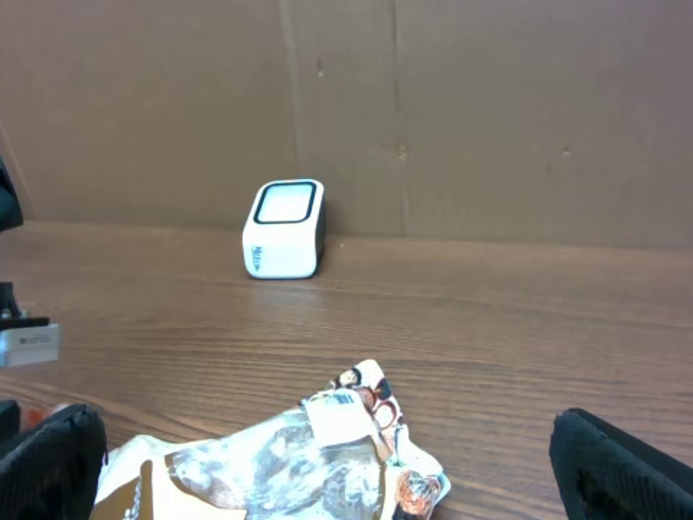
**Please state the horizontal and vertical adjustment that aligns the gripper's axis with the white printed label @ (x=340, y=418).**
Move the gripper 0.5 centimeters to the right and 15.3 centimeters down.

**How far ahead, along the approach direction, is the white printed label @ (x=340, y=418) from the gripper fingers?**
I'd say 16.6 centimeters.

